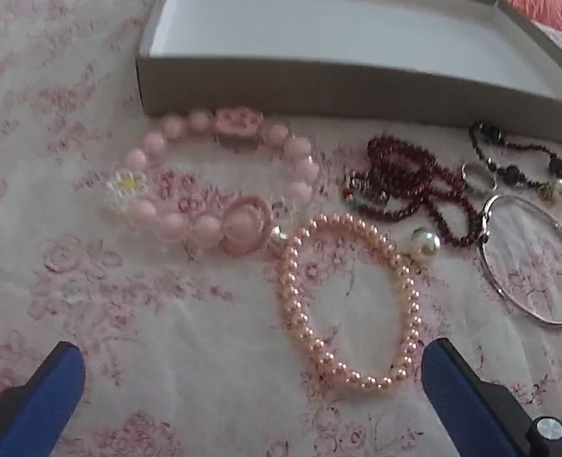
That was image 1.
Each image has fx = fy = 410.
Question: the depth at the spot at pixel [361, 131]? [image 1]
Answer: 7.9 inches

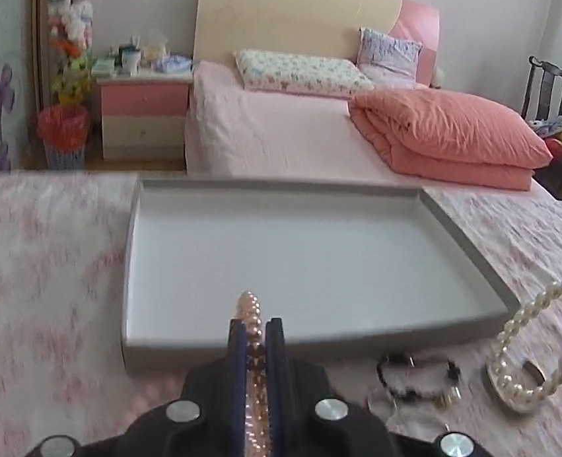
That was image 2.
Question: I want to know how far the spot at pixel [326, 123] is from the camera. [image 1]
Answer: 7.9 inches

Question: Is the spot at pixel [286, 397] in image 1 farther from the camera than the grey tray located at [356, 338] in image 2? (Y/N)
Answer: N

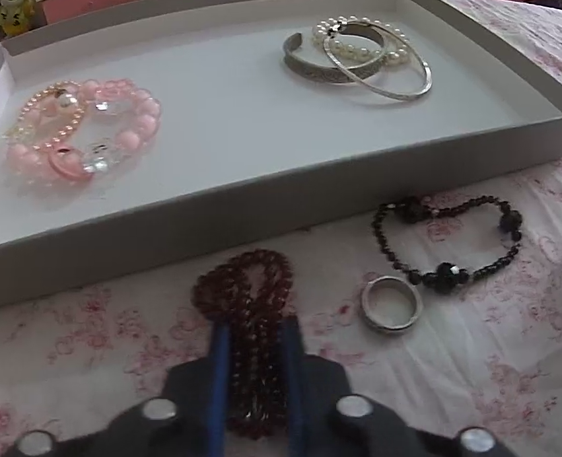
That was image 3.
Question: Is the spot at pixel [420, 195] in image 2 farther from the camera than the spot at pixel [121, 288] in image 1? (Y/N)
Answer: Y

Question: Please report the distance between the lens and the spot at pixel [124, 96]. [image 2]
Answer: 69.9 inches

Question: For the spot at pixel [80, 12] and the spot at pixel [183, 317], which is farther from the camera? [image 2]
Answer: the spot at pixel [80, 12]

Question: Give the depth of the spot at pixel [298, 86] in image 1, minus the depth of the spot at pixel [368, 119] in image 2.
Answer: -55.3 inches

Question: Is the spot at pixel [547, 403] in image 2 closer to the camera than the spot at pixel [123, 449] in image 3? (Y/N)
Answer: N

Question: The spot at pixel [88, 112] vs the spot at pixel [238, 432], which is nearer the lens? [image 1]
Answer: the spot at pixel [238, 432]

